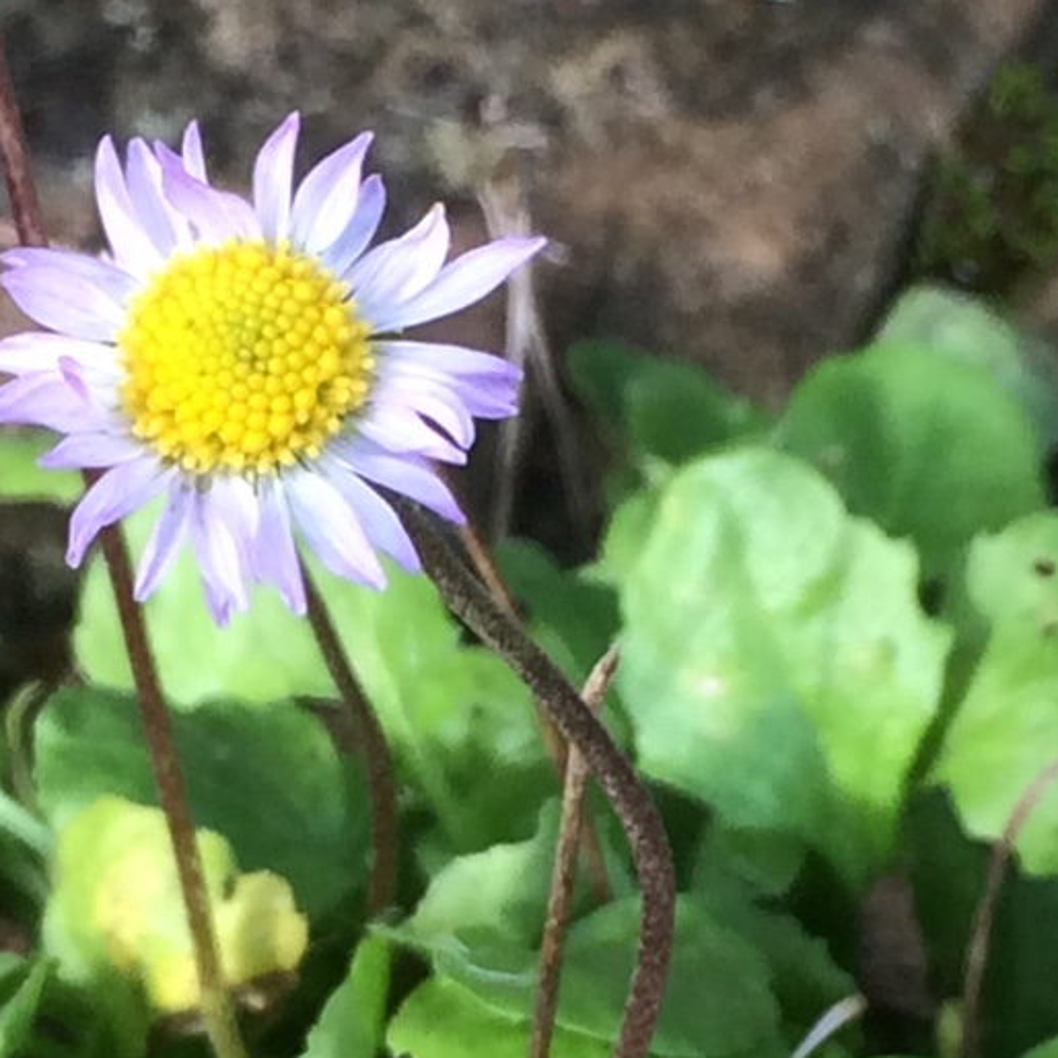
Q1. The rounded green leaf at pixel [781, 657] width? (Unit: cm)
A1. 1.7 centimeters.

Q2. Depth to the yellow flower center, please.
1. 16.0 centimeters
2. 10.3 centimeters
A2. 2

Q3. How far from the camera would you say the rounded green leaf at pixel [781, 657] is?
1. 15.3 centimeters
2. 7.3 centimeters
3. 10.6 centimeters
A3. 1

